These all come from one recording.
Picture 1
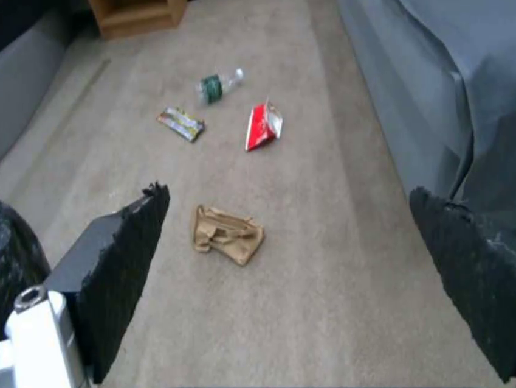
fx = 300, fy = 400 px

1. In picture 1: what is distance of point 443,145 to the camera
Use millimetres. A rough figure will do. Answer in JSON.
{"answer_mm": 462}
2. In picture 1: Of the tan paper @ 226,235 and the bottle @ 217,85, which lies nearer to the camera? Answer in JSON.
{"answer": "tan paper"}
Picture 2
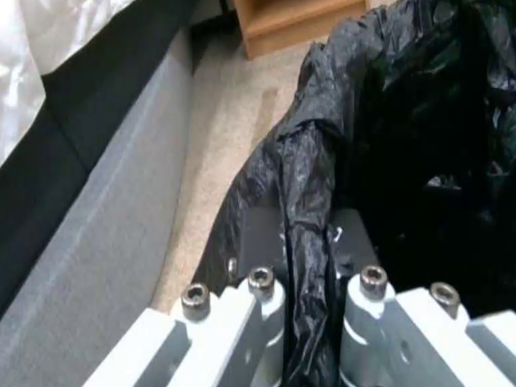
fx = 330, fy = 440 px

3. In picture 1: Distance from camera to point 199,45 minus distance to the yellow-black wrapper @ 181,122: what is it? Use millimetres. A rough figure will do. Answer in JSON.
{"answer_mm": 377}
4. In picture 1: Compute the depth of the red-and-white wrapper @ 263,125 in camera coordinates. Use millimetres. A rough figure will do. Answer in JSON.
{"answer_mm": 862}
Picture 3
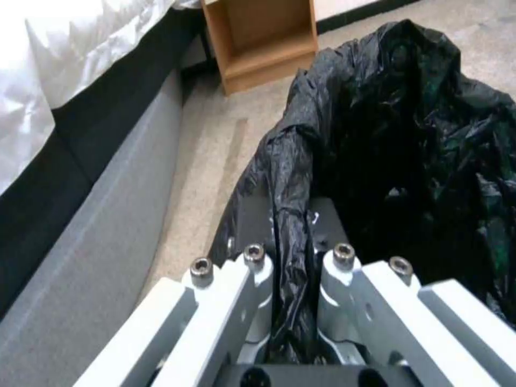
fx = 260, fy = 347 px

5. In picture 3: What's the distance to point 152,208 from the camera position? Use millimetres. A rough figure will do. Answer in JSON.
{"answer_mm": 638}
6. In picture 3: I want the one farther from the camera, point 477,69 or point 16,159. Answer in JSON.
{"answer": "point 477,69"}
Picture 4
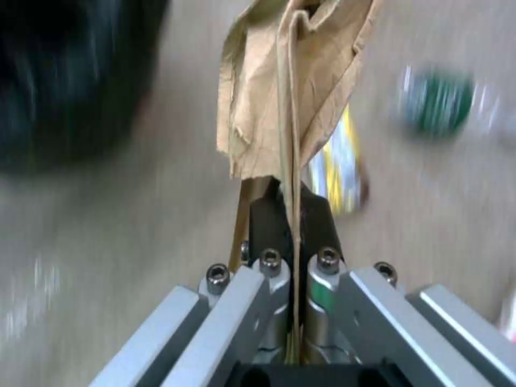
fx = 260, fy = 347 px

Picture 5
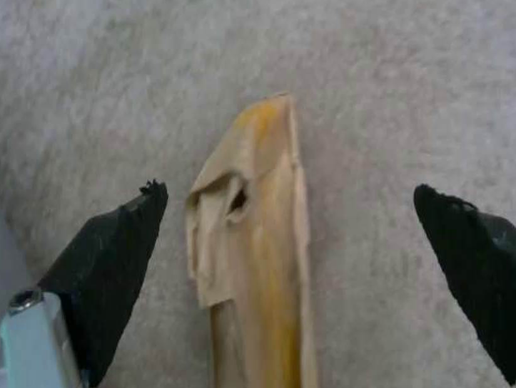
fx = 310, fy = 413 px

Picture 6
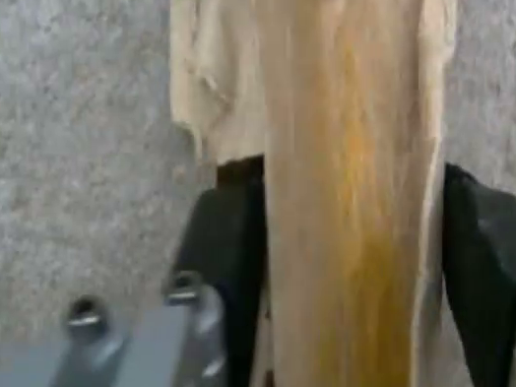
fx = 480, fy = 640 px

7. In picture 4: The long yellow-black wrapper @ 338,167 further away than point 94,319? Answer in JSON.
{"answer": true}
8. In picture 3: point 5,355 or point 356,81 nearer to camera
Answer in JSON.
{"answer": "point 356,81"}
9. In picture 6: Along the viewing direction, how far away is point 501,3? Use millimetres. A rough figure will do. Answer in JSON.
{"answer_mm": 135}
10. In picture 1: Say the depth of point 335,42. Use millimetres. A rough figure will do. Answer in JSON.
{"answer_mm": 1161}
